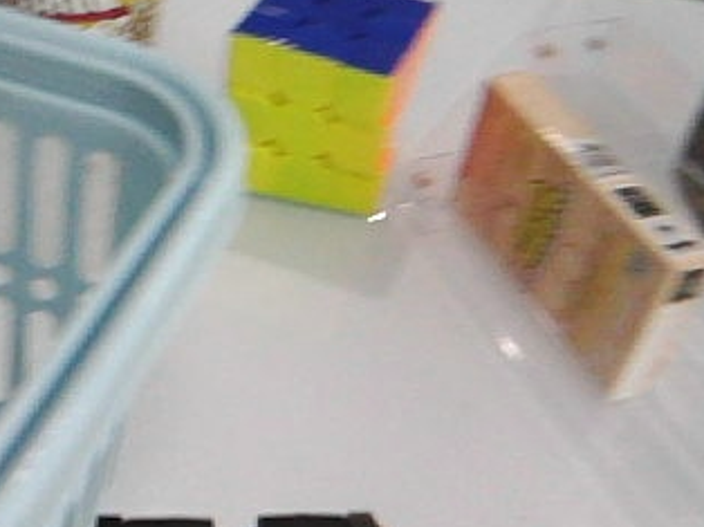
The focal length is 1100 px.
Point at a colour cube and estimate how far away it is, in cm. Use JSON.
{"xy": [328, 48], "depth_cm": 55.4}
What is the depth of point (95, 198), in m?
0.37
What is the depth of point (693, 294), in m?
0.47
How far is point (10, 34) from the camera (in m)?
0.36
